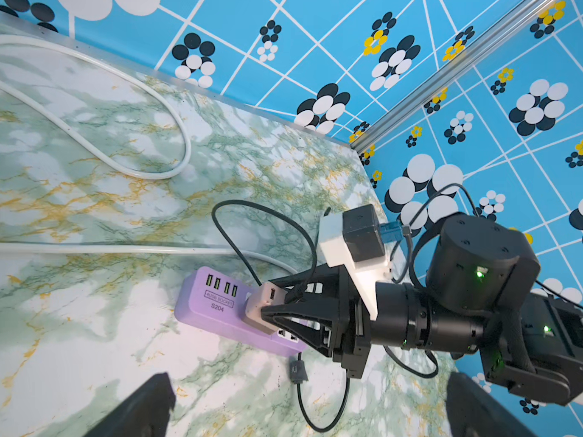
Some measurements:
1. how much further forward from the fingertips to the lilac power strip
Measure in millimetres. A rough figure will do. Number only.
170
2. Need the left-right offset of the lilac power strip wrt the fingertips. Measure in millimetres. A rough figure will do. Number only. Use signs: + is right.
-95
